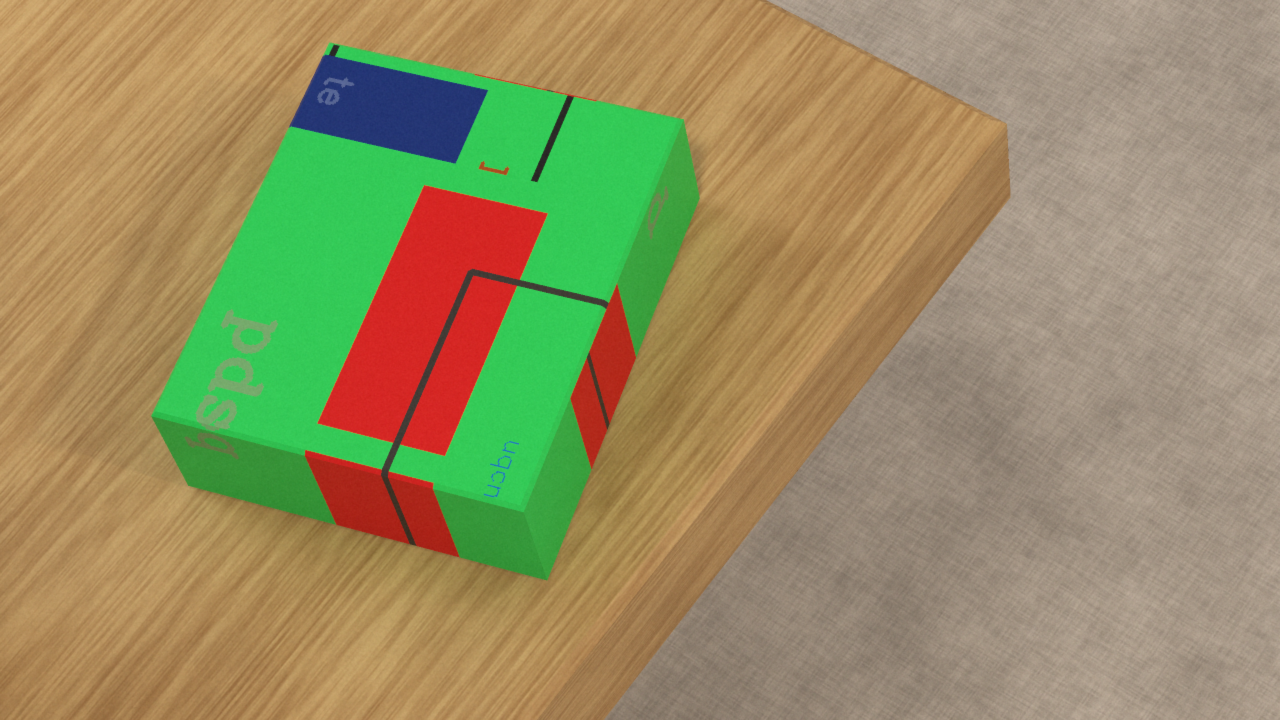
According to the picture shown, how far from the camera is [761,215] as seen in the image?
1.976 ft

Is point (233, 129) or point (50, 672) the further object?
point (233, 129)

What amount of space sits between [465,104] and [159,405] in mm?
82

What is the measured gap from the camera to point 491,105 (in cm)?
58.9

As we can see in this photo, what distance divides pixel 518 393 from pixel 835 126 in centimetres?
9.6

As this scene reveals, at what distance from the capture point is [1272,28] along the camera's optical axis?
1727mm

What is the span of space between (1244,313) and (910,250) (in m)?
1.073

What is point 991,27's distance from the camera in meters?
1.752

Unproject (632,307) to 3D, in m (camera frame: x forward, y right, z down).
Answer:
(0.579, -0.001, -0.010)

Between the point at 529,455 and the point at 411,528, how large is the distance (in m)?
0.032

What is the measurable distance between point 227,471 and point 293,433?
0.91 inches

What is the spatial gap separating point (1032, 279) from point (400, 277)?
44.18 inches

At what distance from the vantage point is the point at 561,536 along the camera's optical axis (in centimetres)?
56.9

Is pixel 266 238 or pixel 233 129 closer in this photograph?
pixel 266 238

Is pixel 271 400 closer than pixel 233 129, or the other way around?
pixel 271 400

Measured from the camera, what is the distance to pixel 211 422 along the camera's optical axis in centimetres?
56.1

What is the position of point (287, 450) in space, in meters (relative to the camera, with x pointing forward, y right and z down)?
(0.557, -0.063, 0.016)

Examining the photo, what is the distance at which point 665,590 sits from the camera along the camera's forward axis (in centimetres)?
57.8

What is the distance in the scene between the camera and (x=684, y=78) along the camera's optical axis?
2.038ft

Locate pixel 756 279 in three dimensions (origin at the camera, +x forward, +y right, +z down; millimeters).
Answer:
(595, 22, -15)

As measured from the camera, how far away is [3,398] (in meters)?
0.603
